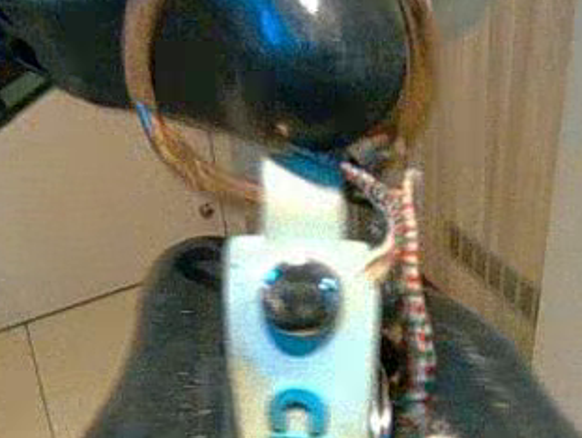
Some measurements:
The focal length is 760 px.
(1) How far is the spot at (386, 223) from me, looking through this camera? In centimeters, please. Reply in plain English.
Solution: Maybe 7cm.
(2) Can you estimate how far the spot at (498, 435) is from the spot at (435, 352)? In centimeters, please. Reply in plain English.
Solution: roughly 1cm
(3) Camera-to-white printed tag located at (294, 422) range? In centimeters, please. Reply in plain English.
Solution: 7cm from the camera.
